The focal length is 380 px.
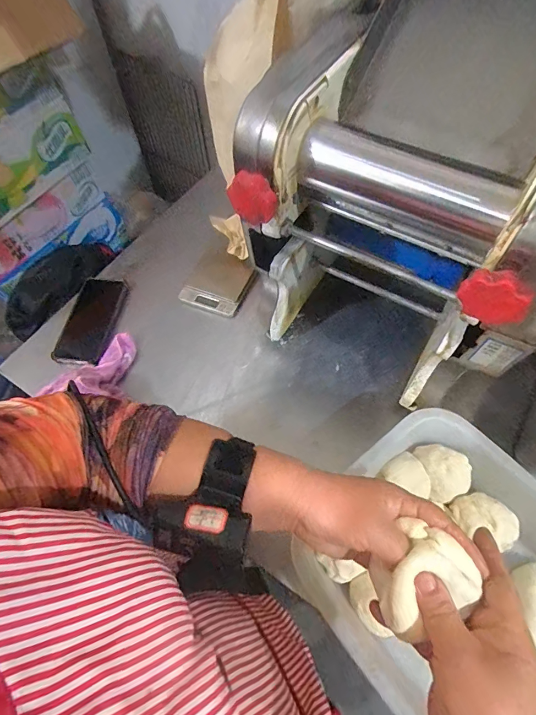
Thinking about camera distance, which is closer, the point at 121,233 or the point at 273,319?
the point at 273,319

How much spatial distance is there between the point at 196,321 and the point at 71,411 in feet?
1.21

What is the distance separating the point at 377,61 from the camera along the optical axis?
389 mm

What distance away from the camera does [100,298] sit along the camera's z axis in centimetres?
64.9

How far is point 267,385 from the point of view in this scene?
582 mm

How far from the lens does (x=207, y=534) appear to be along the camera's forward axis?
264 mm

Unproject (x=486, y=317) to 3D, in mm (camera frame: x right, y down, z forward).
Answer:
(162, -30, 283)

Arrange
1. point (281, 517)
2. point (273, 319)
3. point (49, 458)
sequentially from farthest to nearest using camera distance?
point (273, 319)
point (281, 517)
point (49, 458)

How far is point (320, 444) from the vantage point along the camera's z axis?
21.41 inches

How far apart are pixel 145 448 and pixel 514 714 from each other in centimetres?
27.2

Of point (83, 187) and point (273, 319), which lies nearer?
point (273, 319)

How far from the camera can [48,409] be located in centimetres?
28.5

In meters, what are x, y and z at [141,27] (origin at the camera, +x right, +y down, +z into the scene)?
(-0.341, -0.888, 1.027)

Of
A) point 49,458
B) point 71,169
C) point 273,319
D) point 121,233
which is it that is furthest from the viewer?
point 121,233

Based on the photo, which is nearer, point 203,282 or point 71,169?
point 203,282

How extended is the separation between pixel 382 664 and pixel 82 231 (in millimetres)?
984

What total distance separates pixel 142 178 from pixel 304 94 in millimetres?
1201

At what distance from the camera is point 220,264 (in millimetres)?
672

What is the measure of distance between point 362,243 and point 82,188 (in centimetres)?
69.3

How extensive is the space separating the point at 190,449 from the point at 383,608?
180 millimetres

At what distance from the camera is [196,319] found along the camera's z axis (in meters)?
0.65

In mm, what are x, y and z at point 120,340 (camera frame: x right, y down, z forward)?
(-235, -28, 607)

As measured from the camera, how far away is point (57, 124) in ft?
2.43
